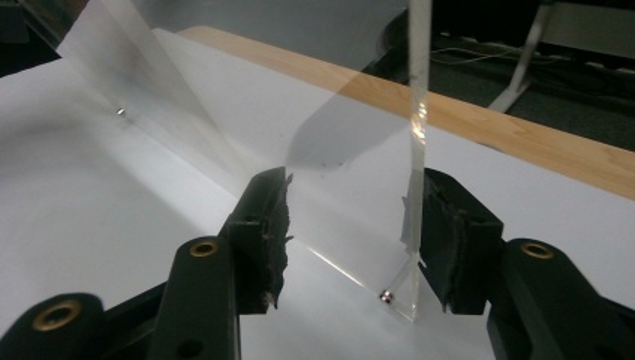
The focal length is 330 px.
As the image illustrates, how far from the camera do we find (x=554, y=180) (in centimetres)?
24.0

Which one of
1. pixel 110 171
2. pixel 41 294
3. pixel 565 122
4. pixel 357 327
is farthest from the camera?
pixel 565 122

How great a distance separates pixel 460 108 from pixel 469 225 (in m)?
0.316

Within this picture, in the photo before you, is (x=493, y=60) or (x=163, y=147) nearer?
(x=163, y=147)

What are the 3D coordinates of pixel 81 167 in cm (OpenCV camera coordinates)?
(-20.9, -1.1, 28.6)

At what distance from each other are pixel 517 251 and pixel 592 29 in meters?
1.769

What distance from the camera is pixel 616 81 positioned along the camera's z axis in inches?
60.35

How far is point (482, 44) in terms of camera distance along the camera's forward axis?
1.898m

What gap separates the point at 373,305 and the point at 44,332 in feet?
0.513

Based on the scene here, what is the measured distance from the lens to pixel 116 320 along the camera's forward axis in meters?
0.062

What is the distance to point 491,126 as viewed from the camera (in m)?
0.326

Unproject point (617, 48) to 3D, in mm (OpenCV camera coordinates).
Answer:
(1247, -542, 1345)

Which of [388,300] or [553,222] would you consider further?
[553,222]

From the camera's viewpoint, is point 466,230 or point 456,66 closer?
point 466,230

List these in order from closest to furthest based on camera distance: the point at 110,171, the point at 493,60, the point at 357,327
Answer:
the point at 357,327 → the point at 110,171 → the point at 493,60

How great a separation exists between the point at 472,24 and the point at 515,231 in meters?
2.062

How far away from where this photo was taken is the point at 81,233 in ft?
0.759

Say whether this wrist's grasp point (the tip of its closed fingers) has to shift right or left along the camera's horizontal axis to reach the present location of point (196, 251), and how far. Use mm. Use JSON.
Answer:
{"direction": "left", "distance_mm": 35}

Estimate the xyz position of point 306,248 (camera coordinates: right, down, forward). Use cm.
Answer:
(-0.7, 4.4, 21.1)

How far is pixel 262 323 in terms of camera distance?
17.7cm

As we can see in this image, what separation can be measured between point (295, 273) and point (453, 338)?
9.2 cm

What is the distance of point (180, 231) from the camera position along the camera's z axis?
227mm

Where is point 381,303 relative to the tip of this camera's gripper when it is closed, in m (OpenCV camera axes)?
(0.027, 0.063, 0.069)

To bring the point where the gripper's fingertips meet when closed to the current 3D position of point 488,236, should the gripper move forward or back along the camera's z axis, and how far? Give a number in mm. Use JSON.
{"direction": "back", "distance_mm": 39}

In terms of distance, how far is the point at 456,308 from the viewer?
3.17 inches

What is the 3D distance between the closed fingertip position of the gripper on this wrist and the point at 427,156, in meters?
0.180

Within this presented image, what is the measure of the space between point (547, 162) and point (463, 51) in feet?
6.141
